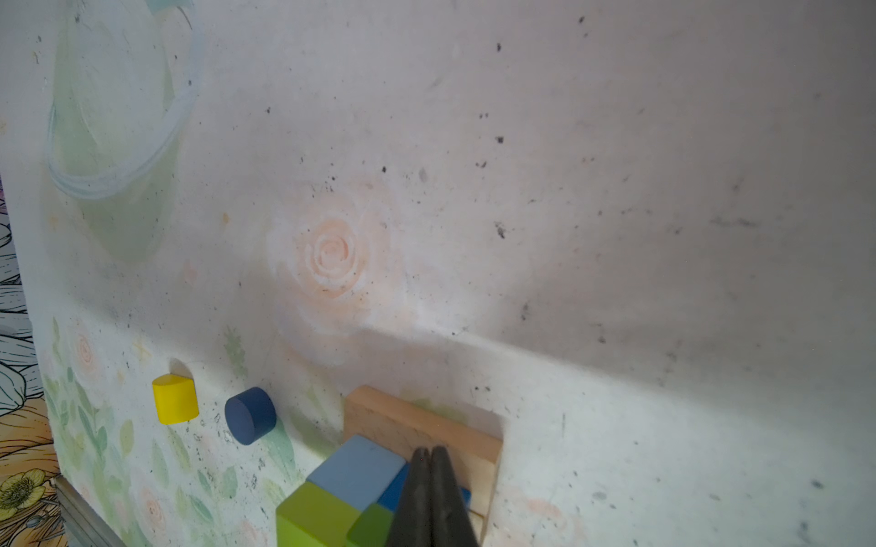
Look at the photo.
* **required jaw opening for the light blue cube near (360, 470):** 1.1 inches
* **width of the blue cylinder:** 1.2 inches
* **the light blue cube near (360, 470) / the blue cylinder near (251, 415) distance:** 3.9 inches
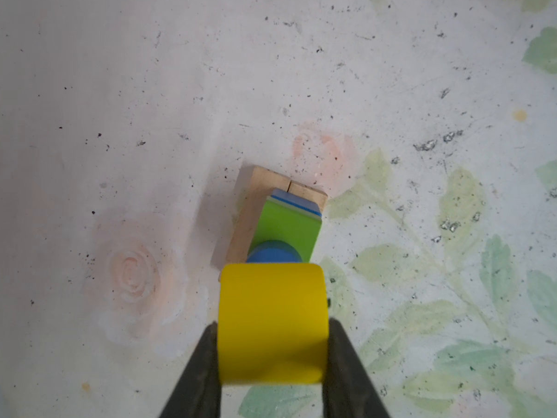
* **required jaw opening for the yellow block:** 1.2 inches
